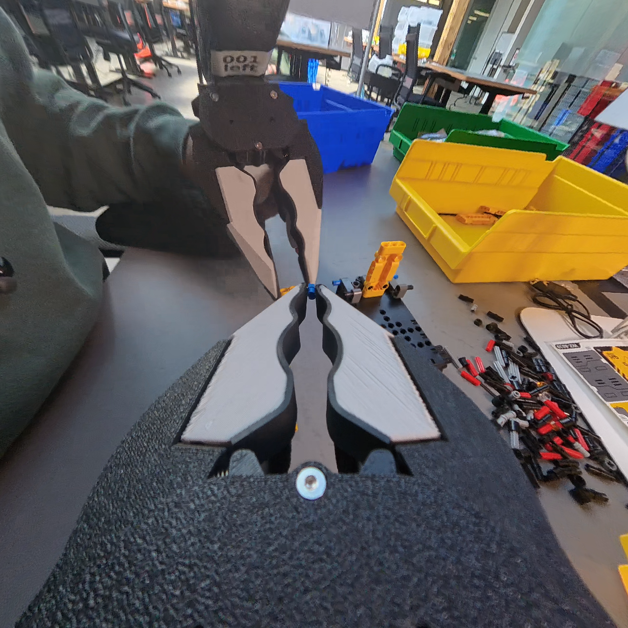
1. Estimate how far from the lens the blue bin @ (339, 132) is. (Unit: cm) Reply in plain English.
The blue bin @ (339, 132) sits 46.2 cm from the camera.
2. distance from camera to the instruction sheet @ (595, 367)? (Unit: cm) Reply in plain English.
The instruction sheet @ (595, 367) sits 25.3 cm from the camera.
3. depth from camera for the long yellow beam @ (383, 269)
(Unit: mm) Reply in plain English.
The long yellow beam @ (383, 269) has a depth from the camera of 238 mm.
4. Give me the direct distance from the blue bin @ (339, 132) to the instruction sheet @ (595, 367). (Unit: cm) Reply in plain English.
Measured in 3D, the distance from the blue bin @ (339, 132) to the instruction sheet @ (595, 367) is 48.0 cm.
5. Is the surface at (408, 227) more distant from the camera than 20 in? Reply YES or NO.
NO.
